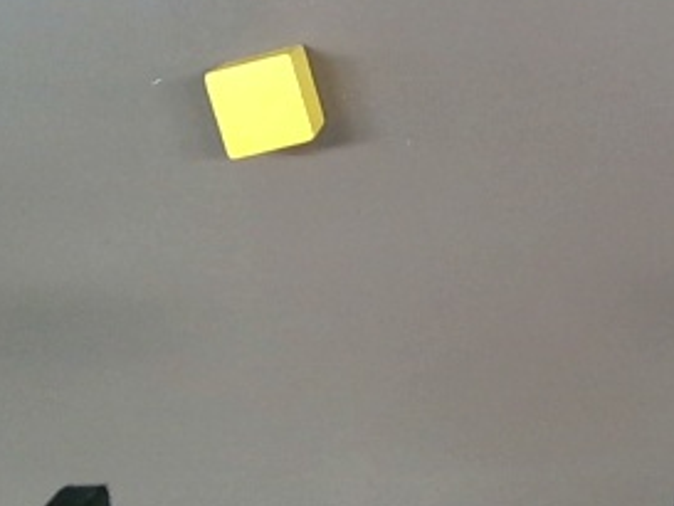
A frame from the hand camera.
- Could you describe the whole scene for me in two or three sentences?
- A yellow block with slightly rounded corners sits tilted on a plain grey surface, toward the top and left of the view. Soft shadows fall on either side of it, and the rest of the surface is mostly bare. A small dark shape, probably part of the gripper, pokes in at the bottom left edge.
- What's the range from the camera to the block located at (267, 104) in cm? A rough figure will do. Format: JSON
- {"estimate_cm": 52}
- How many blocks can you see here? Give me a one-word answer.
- One
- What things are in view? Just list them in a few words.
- Yellow block, grey surface, dark gripper tip
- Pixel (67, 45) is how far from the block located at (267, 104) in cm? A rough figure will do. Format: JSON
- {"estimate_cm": 14}
